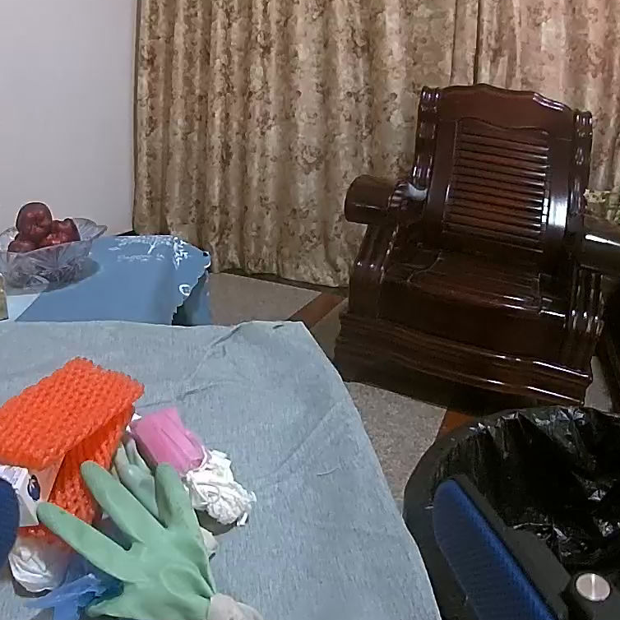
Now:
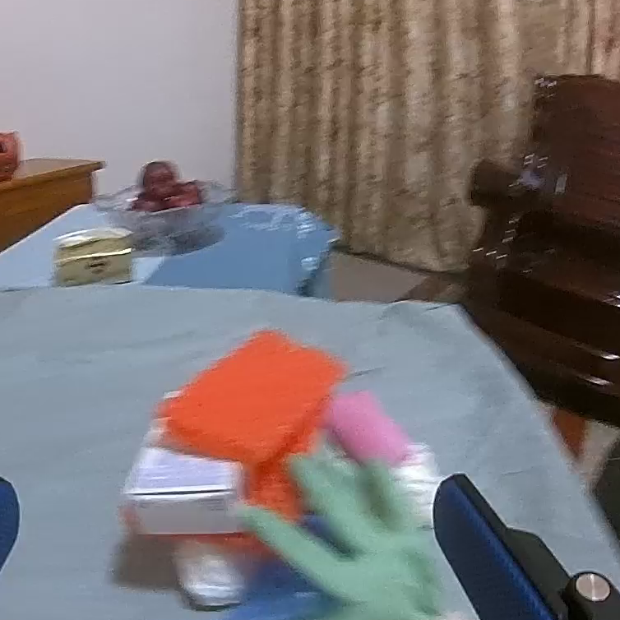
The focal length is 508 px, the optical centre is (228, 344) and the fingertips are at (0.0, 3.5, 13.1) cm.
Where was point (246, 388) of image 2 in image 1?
[45, 409]
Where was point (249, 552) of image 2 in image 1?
[57, 544]
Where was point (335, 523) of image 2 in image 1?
[117, 518]
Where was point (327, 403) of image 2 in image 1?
[131, 418]
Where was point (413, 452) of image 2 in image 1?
[206, 458]
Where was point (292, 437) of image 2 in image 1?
[86, 448]
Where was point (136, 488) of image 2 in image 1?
out of view
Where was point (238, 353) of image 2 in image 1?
[46, 380]
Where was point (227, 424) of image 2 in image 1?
[25, 438]
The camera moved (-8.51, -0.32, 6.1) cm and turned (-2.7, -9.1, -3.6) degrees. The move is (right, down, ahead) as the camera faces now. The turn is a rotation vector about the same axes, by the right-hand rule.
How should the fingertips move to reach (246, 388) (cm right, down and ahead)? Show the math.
Match in image 1: (45, 409)
Lens distortion: too large to triangulate
Depth ≈ 29.3 cm
Right of the camera = (x - centre x) × depth / focal length = (246 - 228) × 29.3 / 508 = 1.0 cm
Down from the camera = (y - centre y) × depth / focal length = (388 - 344) × 29.3 / 508 = 2.5 cm
Offset = (right, down, depth) - fingertips = (1.0, 2.5, 29.3) - (0.0, 3.5, 13.1) = (1.0, -1.0, 16.2) cm
Would the fingertips close on that exact spot? no
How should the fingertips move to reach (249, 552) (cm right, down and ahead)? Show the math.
Match in image 1: (57, 544)
Lens distortion: too large to triangulate
Depth ≈ 26.5 cm
Right of the camera ≈ 1.2 cm
Down from the camera ≈ 11.6 cm
Offset = (right, down, depth) - fingertips = (1.2, 11.6, 26.5) - (0.0, 3.5, 13.1) = (1.2, 8.1, 13.4) cm
Would the fingertips close on that exact spot? no
